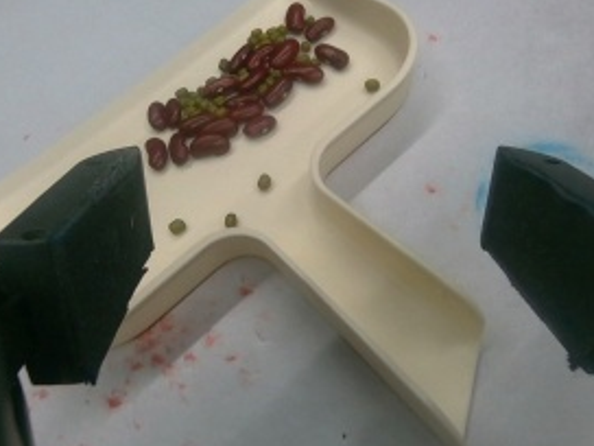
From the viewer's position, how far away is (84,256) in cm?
7.5

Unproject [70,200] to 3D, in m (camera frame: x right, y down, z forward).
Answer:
(-0.038, -0.004, 0.079)

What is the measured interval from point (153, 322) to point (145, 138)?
0.266 feet

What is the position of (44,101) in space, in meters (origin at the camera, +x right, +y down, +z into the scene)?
(-0.119, -0.057, 0.221)

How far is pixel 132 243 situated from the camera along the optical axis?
0.310ft

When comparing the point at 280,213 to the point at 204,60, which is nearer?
the point at 280,213

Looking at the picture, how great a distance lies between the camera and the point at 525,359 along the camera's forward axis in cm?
12.8

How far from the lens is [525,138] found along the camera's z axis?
160mm

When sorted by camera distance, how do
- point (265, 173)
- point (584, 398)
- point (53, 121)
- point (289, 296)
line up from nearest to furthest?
point (584, 398), point (289, 296), point (265, 173), point (53, 121)

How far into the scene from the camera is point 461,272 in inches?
5.62

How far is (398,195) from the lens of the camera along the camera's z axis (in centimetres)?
15.9

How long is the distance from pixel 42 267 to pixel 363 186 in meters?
0.114

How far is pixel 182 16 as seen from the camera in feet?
0.759

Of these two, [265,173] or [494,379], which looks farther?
[265,173]

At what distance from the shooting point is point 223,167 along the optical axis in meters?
0.180

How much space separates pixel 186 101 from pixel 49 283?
0.142 m

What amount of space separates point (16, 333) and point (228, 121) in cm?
13.0
